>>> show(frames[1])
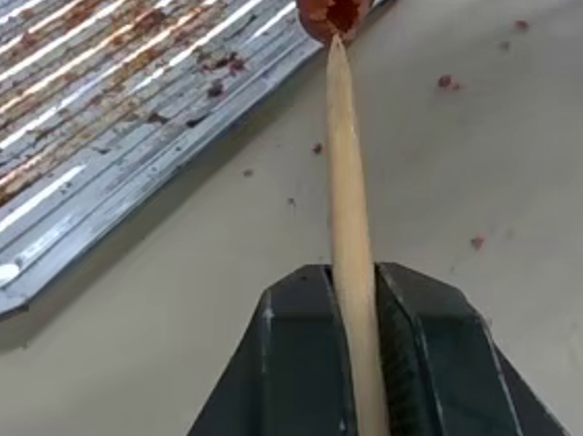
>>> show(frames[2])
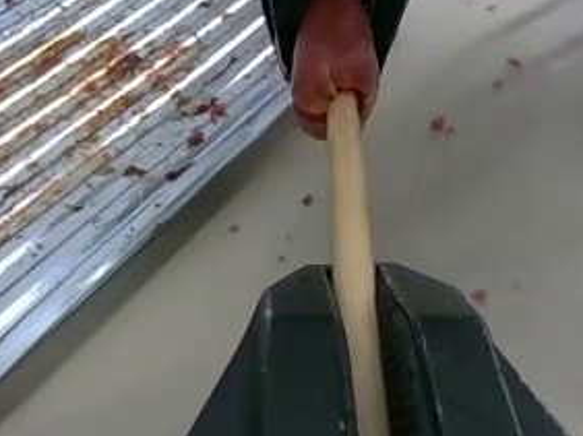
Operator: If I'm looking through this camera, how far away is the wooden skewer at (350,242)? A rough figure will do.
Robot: 0.10 m.
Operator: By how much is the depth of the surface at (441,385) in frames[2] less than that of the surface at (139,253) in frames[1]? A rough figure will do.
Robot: 0.16 m.
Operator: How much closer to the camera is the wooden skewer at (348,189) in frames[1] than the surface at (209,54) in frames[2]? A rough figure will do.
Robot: 0.17 m.
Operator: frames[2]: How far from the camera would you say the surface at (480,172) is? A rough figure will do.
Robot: 0.26 m.
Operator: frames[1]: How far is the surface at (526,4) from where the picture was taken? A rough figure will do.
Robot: 0.34 m.
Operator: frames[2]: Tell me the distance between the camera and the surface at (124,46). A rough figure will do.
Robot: 0.29 m.
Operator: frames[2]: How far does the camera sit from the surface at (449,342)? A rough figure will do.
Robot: 0.08 m.
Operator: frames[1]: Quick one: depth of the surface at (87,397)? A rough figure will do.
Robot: 0.20 m.
